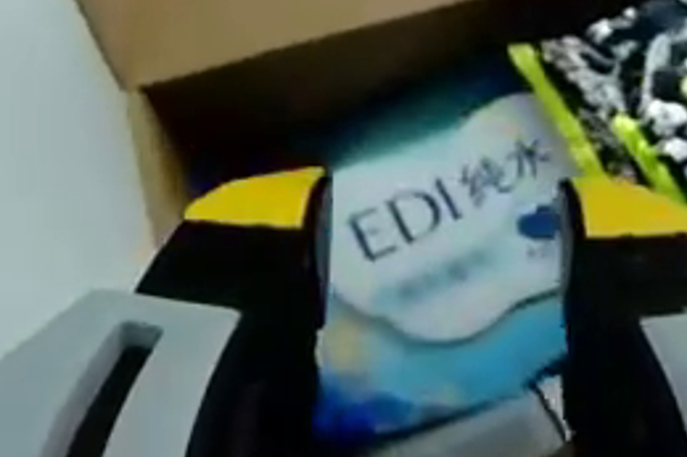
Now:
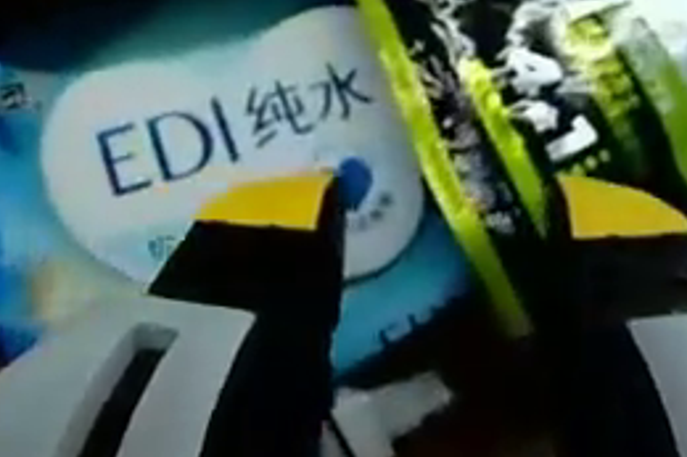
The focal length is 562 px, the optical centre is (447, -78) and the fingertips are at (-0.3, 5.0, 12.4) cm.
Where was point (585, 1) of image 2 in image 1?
out of view
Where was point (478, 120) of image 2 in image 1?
[632, 160]
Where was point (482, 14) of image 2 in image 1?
[623, 80]
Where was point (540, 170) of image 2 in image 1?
[683, 189]
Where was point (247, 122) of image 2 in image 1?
[463, 191]
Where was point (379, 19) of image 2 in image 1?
[550, 99]
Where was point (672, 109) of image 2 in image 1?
out of view
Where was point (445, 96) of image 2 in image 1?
[605, 147]
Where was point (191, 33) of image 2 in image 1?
[408, 131]
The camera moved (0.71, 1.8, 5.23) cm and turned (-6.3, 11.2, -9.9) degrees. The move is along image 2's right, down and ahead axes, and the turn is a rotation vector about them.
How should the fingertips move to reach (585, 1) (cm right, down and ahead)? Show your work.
In image 1: out of view, so can't triangulate
Estimated depth ≈ 17.5 cm
Right of the camera = (x − centre x) × depth / focal length = (585 − 447) × 17.5 / 562 = 4.3 cm
Down from the camera = (y − centre y) × depth / focal length = (1 − (-78)) × 17.5 / 562 = 2.5 cm
From the fingertips = (right, down, depth) − fingertips = (4.3, 2.5, 17.5) − (-0.3, 5.0, 12.4) = (4.6, -2.5, 5.1) cm
Between the fingers? no
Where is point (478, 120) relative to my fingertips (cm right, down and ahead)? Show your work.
In image 1: (632, 160)
Lens distortion: too large to triangulate
Estimated depth ≈ 13.8 cm
Right of the camera ≈ 0.8 cm
Down from the camera ≈ 5.1 cm
From the fingertips = (right, down, depth) − fingertips = (0.8, 5.1, 13.8) − (-0.3, 5.0, 12.4) = (1.1, 0.1, 1.4) cm
Between the fingers? maybe
